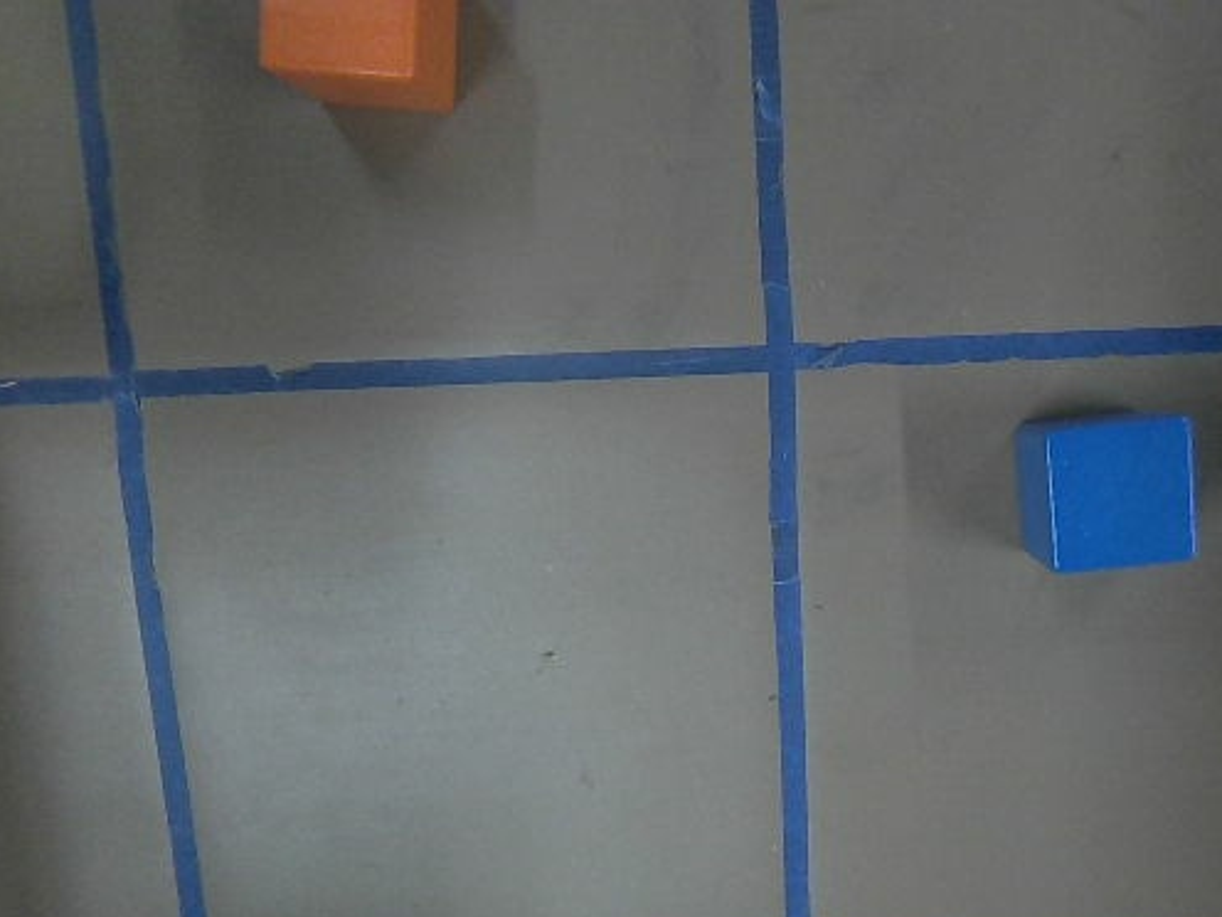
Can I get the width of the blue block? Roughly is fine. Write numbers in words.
Two inches.
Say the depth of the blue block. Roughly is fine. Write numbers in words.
Fifteen inches.
